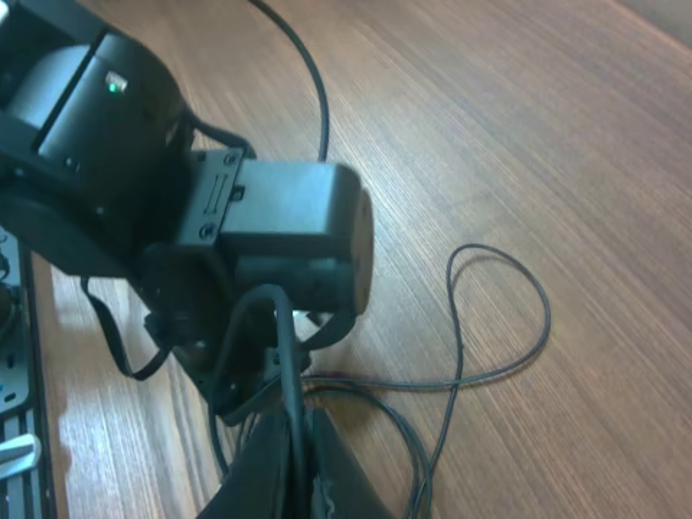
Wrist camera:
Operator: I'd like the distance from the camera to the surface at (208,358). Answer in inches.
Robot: Approximately 9.8 in.
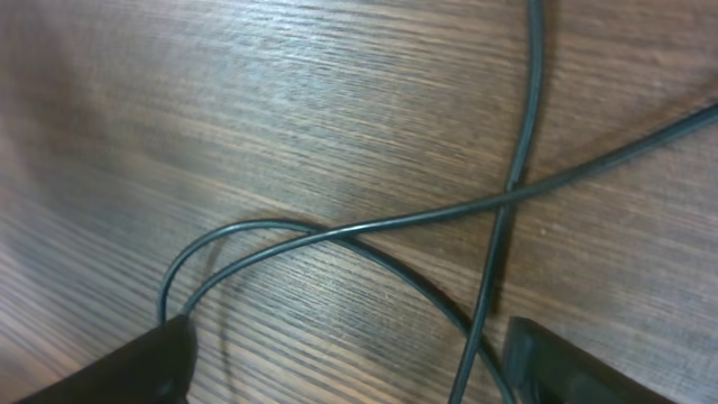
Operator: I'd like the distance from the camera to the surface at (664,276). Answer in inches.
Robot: Approximately 3.4 in.
